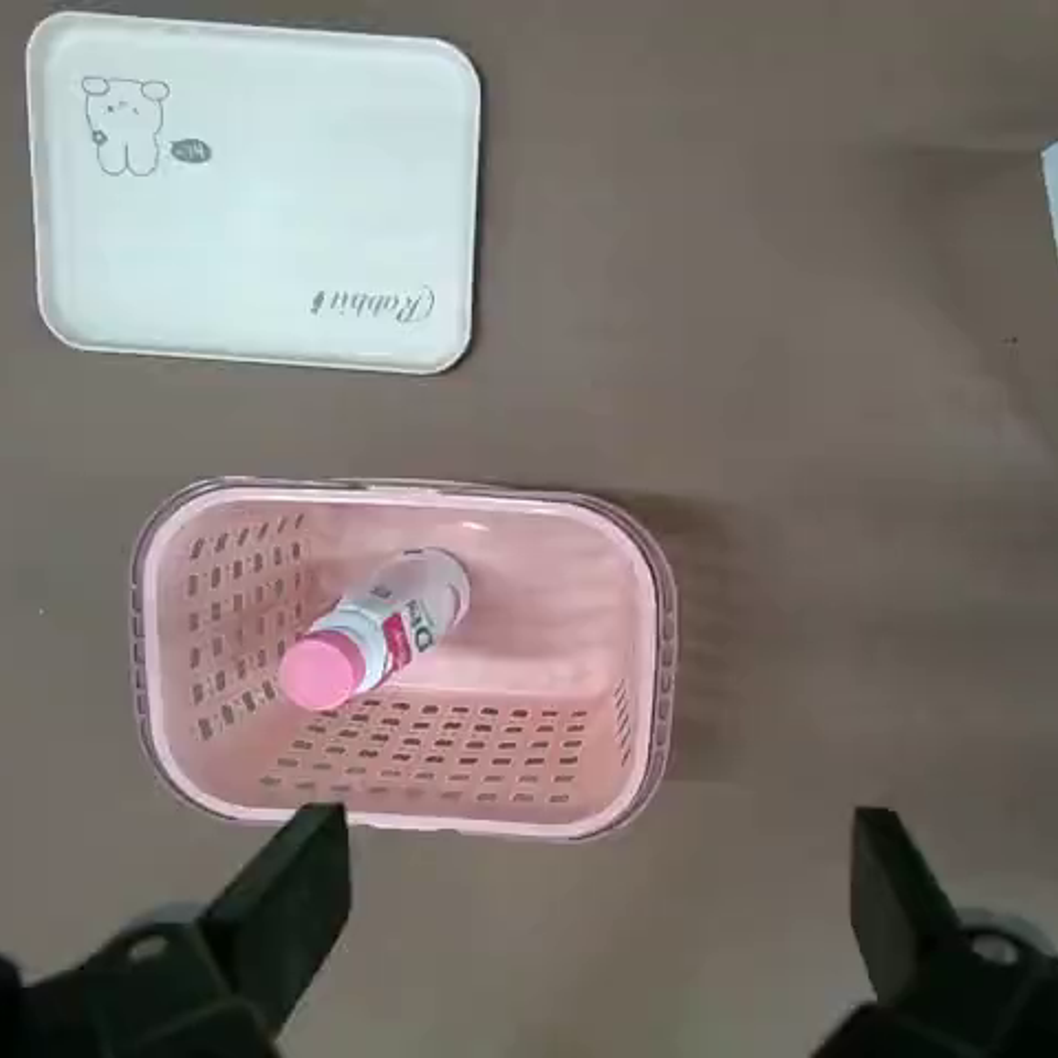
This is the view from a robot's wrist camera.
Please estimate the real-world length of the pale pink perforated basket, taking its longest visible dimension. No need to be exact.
About 0.30 meters.
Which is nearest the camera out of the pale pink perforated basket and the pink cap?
The pink cap.
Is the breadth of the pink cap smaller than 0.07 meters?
Yes.
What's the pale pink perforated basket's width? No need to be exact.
About 0.20 meters.
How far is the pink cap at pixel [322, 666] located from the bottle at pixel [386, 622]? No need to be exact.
About 0.05 meters.
